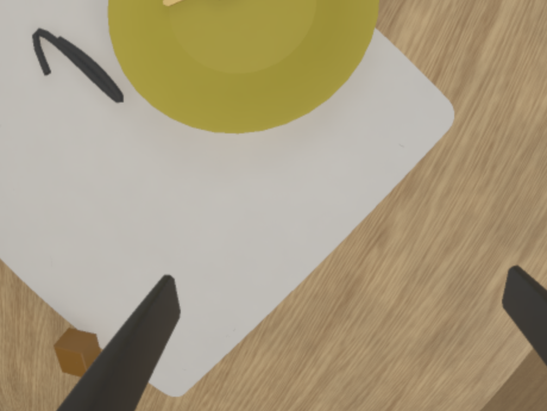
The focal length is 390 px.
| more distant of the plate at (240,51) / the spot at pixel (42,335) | The spot at pixel (42,335). |
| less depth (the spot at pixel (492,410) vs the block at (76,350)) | The block at (76,350). |
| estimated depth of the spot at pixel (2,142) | 29.6 centimeters. |
